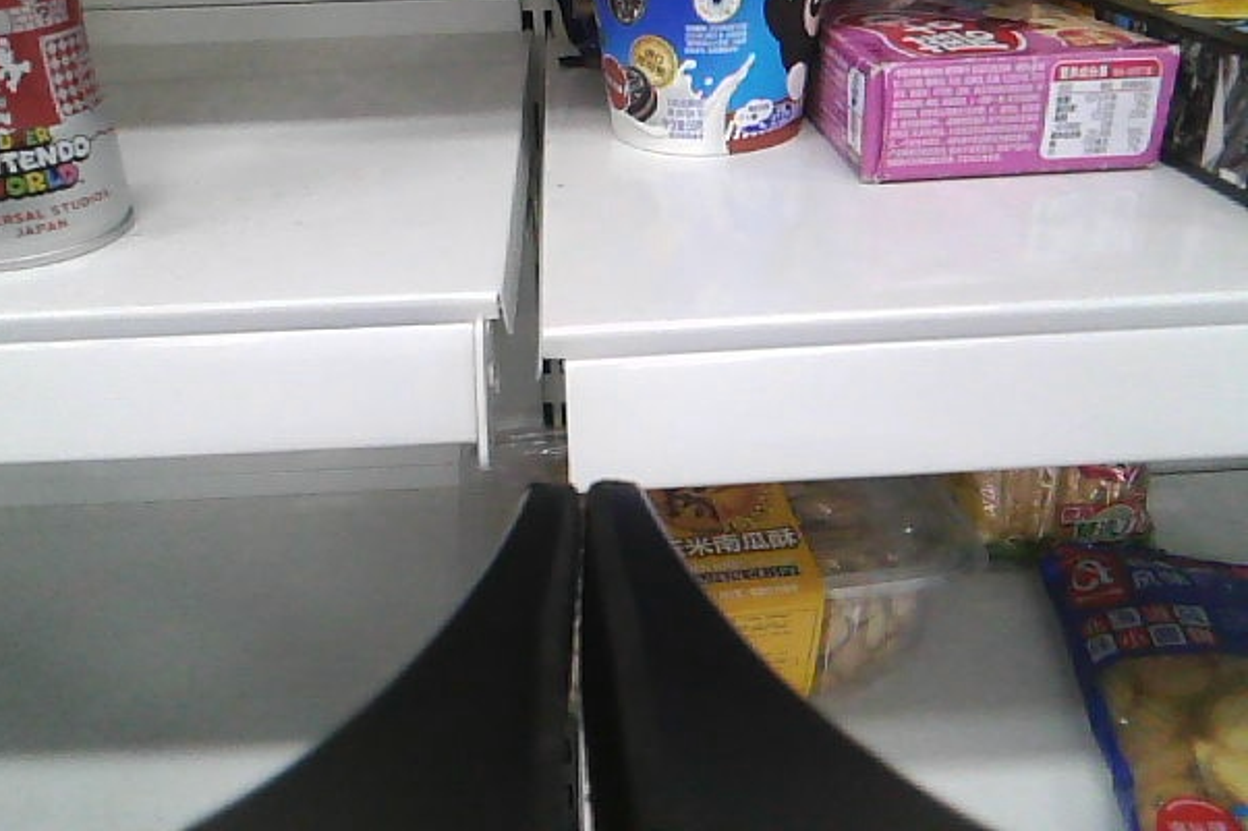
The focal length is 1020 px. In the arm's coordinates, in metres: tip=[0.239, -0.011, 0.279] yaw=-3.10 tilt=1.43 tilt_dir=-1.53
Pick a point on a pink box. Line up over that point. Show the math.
Pink box: pixel (1000, 86)
Going straight down, the gripper lands at: (590, 701)
Error right in the image ≈ 0.119 m
Error up in the image ≈ 0.191 m
Image right, in the arm's axes = (cos(yaw), sin(yaw)) = (cos(-3.10), sin(-3.10)) = (-0.999, -0.042)
Image up, in the arm's axes = (-sin(yaw), cos(yaw)) = (0.042, -0.999)
Move = error right × image right + error up × image up = 0.119 × (-0.999, -0.042) + 0.191 × (0.042, -0.999) = (-0.111, -0.196) m
Target = tip + move = (0.239, -0.011) + (-0.111, -0.196) = (0.128, -0.207) m
Length of the move = √((-0.111)² + (-0.196)²) = 0.225 m
Lined up already (within 0.02 m)? 0.225 ≥ 0.02, so no
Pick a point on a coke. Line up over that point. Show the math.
Coke: pixel (15, 67)
Going straight down, the gripper lands at: (590, 701)
Error right in the image ≈ -0.138 m
Error up in the image ≈ 0.161 m
Image right, in the arm's axes = (cos(yaw), sin(yaw)) = (cos(-3.10), sin(-3.10)) = (-0.999, -0.042)
Image up, in the arm's axes = (-sin(yaw), cos(yaw)) = (0.042, -0.999)
Move = error right × image right + error up × image up = -0.138 × (-0.999, -0.042) + 0.161 × (0.042, -0.999) = (0.145, -0.155) m
Target = tip + move = (0.239, -0.011) + (0.145, -0.155) = (0.384, -0.166) m
Length of the move = √(0.145² + (-0.155)²) = 0.212 m
Lined up already (within 0.02 m)? 0.212 ≥ 0.02, so no
